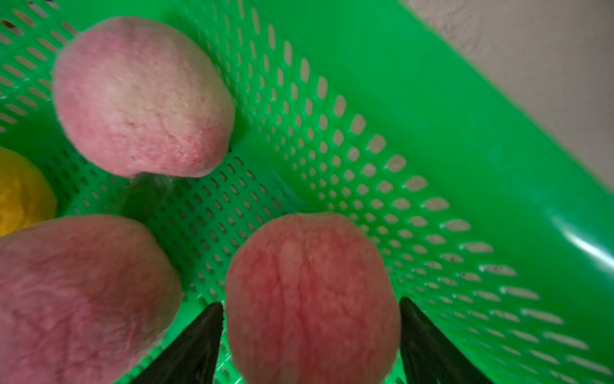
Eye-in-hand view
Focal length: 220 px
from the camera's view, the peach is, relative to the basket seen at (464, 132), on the left.
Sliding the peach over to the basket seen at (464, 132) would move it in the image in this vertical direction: up.
